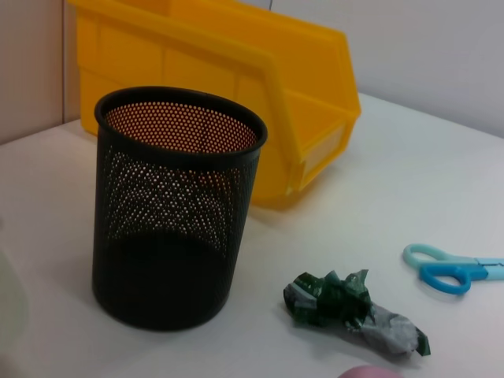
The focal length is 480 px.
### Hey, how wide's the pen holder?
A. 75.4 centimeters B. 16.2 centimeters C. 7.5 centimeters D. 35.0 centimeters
C

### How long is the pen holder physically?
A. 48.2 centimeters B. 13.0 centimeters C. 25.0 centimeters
B

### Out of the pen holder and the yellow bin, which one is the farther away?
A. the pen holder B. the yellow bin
B

